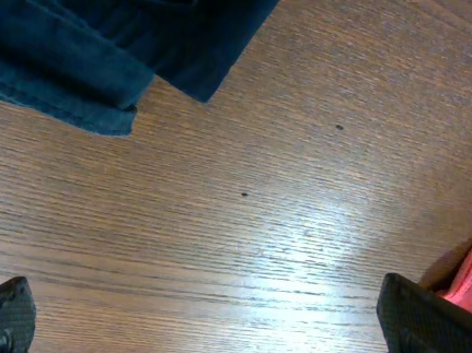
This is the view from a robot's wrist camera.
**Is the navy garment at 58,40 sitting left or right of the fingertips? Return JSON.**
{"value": "left"}

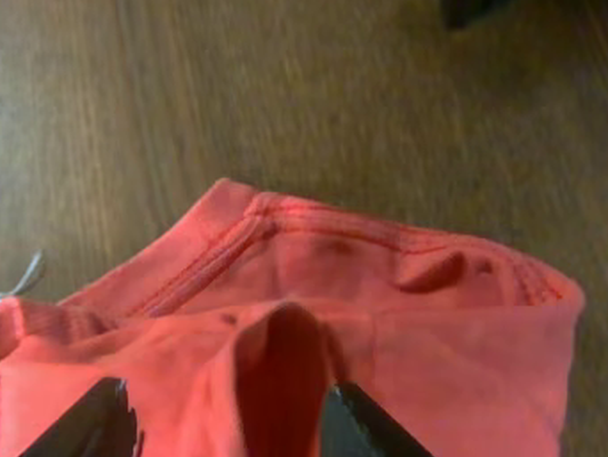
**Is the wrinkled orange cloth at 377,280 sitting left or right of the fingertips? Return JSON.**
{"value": "right"}

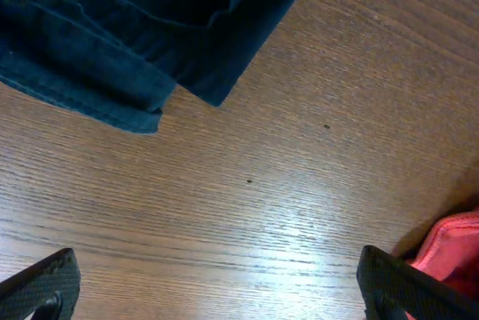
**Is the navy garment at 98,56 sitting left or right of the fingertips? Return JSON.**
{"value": "left"}

